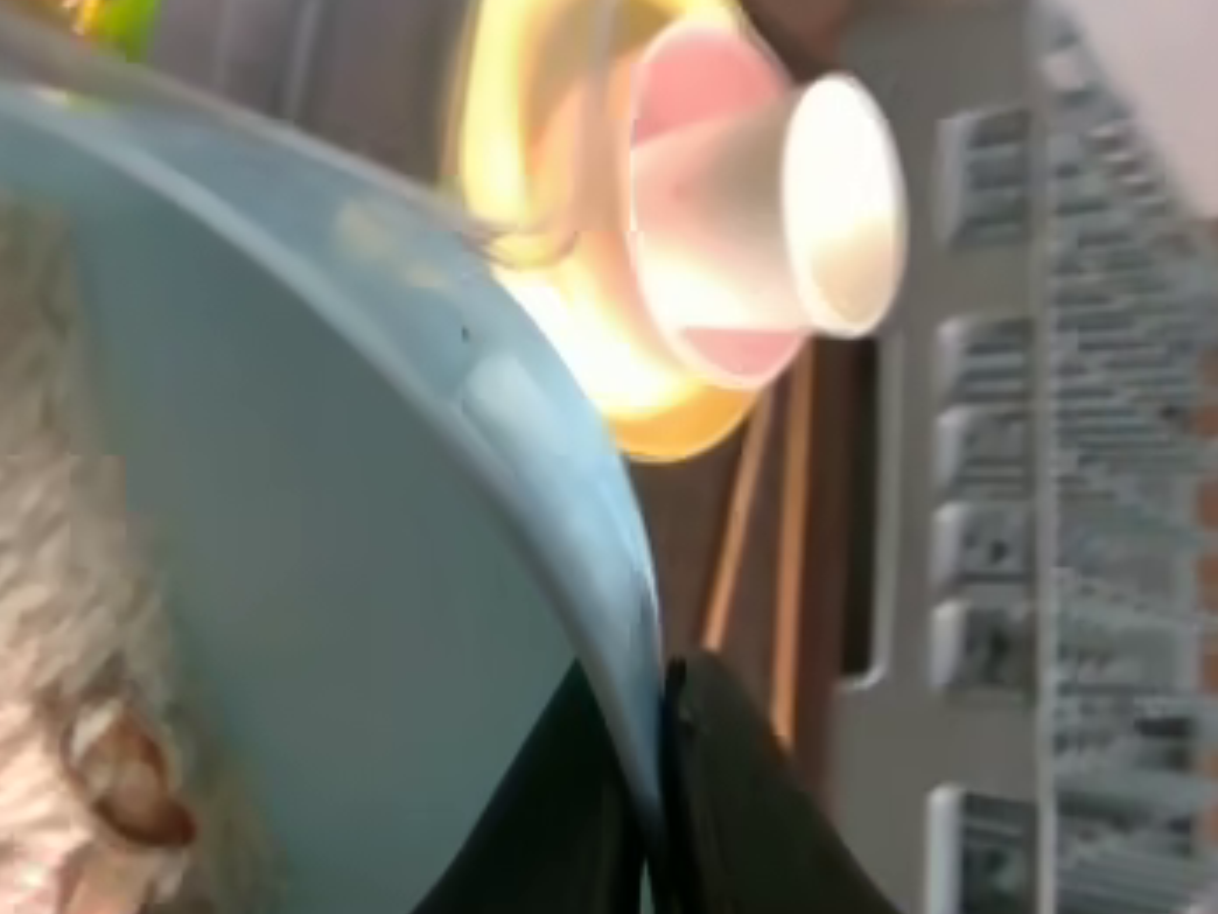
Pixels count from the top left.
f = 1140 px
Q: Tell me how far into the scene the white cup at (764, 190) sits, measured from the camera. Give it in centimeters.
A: around 31.4 cm
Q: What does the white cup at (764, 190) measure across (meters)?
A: around 0.063 m
